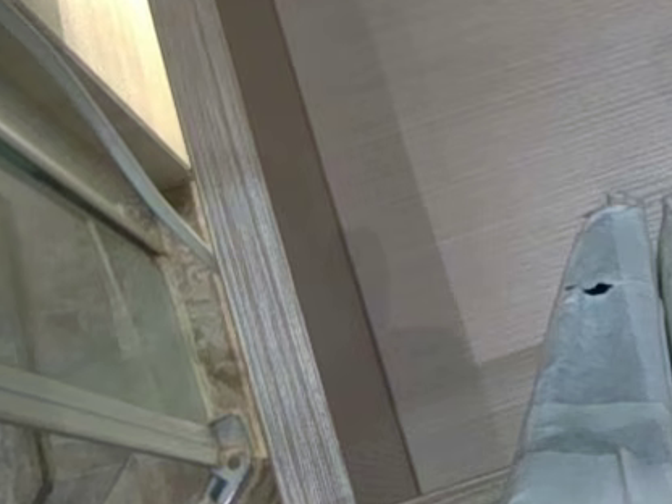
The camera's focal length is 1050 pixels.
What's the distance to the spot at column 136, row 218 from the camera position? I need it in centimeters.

Close to 60.0 centimeters.

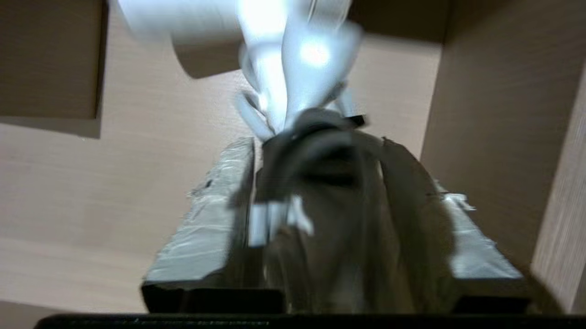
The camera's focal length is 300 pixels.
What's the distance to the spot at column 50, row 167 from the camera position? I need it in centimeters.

Close to 22.1 centimeters.

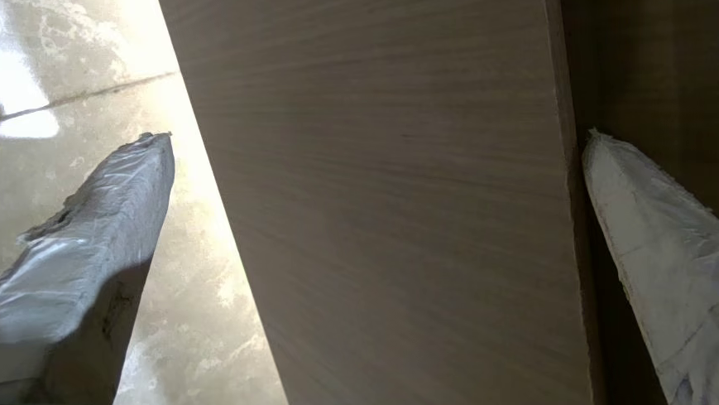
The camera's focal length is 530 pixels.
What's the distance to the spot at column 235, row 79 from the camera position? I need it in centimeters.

Close to 24.5 centimeters.

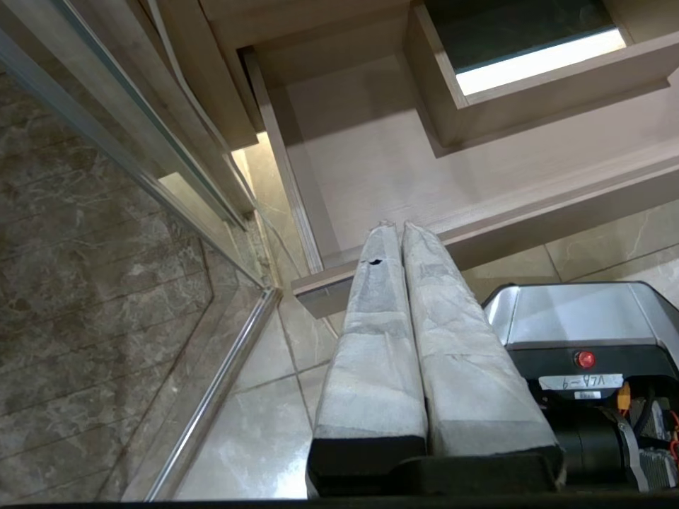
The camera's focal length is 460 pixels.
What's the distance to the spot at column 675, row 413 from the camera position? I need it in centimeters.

Close to 66.3 centimeters.

